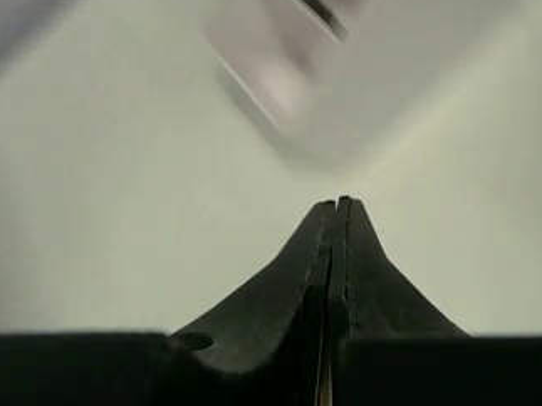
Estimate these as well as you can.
Tell which is farther away: pixel (430, 136) or pixel (123, 12).
=> Pixel (123, 12).
Measure the straight-line distance from pixel (460, 213) to pixel (452, 274). A rough figure will do. Write numbers in words.
=> Twenty-nine millimetres.
camera to pixel (452, 274) distance pls
A rough figure will do. Write numbers in words.
=> Three hundred two millimetres.
From this vantage point, how far off is pixel (448, 0)? A rough figure will do. Write numbers in words.
=> Three hundred twenty-five millimetres.
Say whether pixel (371, 20) is located less than 500 millimetres from the camera that shot this. Return a boolean.
=> True
